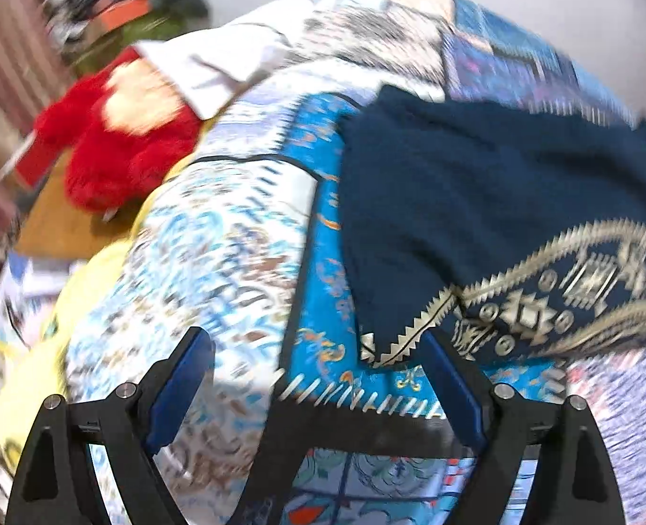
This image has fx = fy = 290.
| range to the surface at <128, 362> | 11.7 cm |
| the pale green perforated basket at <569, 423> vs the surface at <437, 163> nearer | Not found |
| camera-to-patchwork bedspread at <229, 250> distance | 14.7 cm |
| the surface at <376, 479> to the surface at <339, 139> dist | 25.6 cm |
| viewer distance to the navy garment at <479, 194> | 17.7 cm |
| red plush toy in view | Yes |
